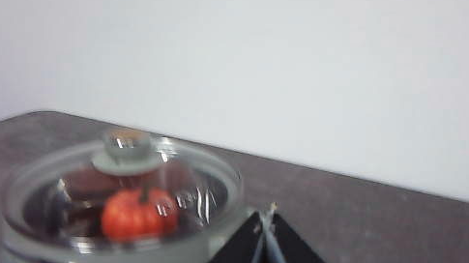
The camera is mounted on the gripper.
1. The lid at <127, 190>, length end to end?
About 9.6in.
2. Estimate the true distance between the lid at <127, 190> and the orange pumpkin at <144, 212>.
About 1.7in.
